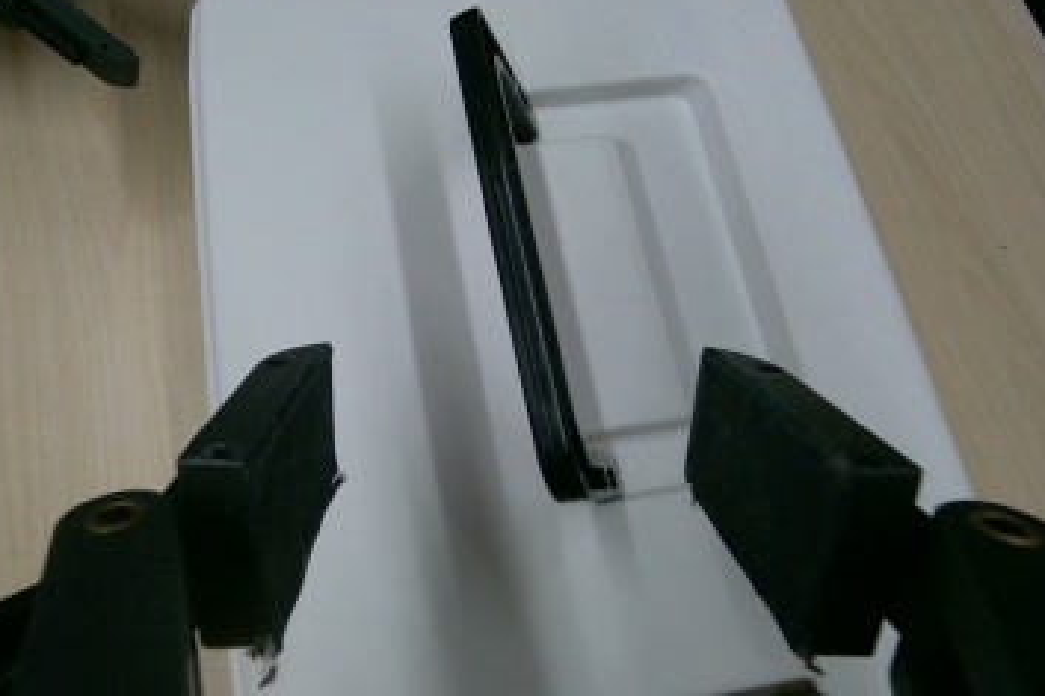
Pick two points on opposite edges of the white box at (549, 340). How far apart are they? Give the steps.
Real size ≈ 17.6 cm
Endpoints: (205, 340), (913, 340)
Size in pixels = 913 - 205 = 708 px
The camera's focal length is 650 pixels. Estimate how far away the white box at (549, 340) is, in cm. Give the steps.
Depth = focal length · real size / size in pixels = 650 · 17.6 / 708 = 16.2 cm
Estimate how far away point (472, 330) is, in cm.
15.7
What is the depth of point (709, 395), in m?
0.10
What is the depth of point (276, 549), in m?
0.07
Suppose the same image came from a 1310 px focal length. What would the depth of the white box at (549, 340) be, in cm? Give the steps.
Depth = focal length · real size / size in pixels = 1310 · 17.6 / 708 = 32.6 cm
